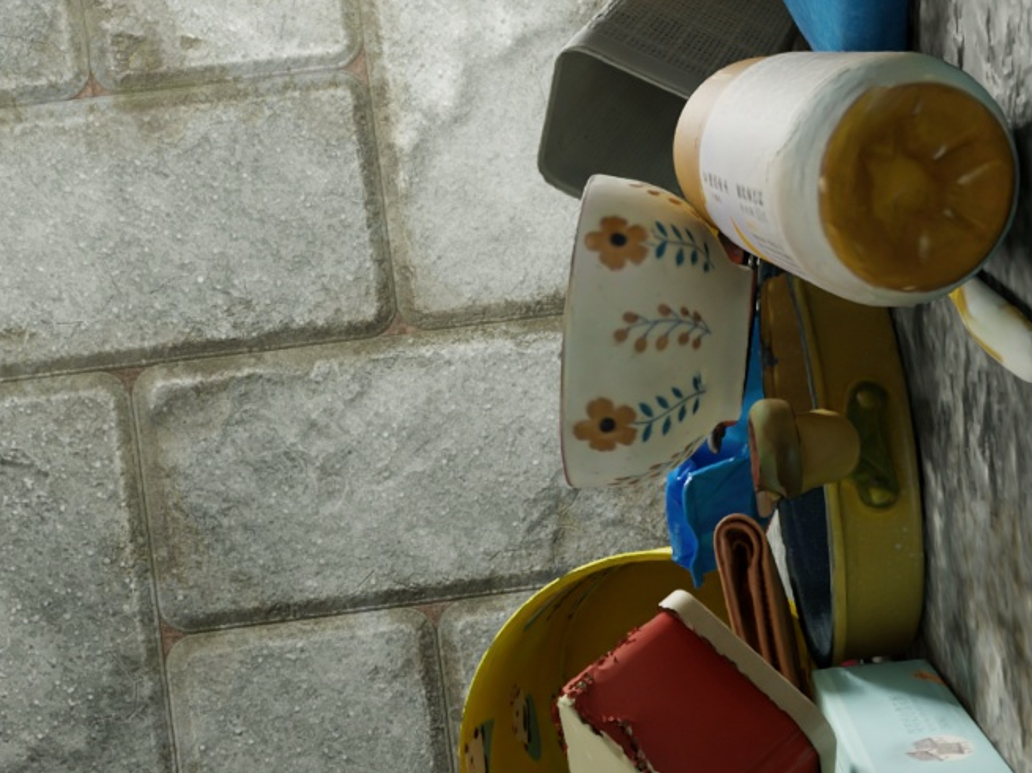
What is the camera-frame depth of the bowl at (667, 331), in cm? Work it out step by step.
Edge pixels: (626, 178), (604, 488)
True span across the view ≈ 11.2 cm
Span in pixels = √((626 - 604)² + (488 - 178)²) = 311 px
Focal length ≈ 1450 px
Distance from the camera = focal length · true span / span in pixels = 1450 · 11.2 / 311 = 52.2 cm
